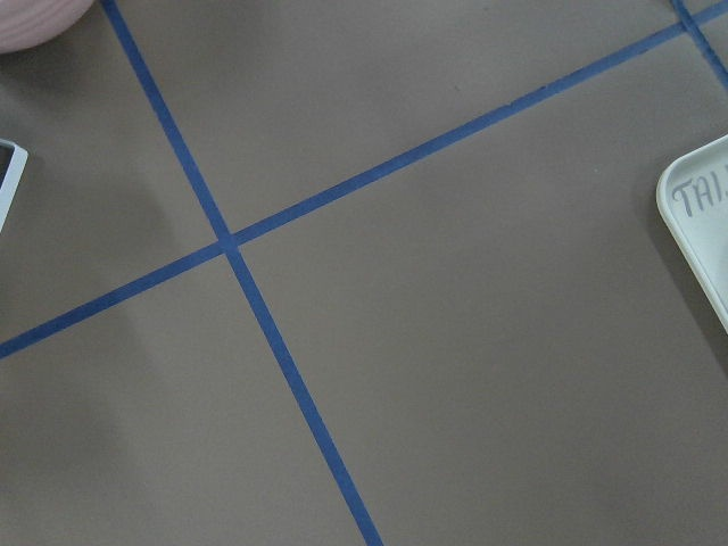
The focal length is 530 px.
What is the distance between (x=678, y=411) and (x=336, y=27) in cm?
36.3

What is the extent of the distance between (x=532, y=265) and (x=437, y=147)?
0.353 feet

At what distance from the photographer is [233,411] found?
356 millimetres

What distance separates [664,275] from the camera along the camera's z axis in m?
0.374

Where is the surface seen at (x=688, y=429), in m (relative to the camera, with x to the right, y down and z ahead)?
(0.224, 0.106, 0.364)

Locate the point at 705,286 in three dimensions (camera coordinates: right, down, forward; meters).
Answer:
(0.242, 0.007, 0.374)

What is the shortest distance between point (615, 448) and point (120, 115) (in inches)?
16.34

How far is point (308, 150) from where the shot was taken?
0.375m

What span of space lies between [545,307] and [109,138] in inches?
12.89

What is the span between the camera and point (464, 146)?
1.243 feet

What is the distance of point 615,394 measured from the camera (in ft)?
1.196

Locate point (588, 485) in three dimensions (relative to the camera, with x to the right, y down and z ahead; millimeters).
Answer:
(152, 142, 358)

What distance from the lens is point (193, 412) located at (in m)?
0.355

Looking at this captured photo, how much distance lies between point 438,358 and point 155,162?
0.788ft

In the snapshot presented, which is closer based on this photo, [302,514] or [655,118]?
[302,514]

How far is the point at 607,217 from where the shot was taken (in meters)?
0.377

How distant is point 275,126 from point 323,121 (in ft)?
0.112

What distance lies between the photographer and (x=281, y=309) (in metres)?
0.363

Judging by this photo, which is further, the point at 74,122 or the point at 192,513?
the point at 74,122

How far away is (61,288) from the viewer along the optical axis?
0.360m

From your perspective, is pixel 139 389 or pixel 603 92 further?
pixel 603 92
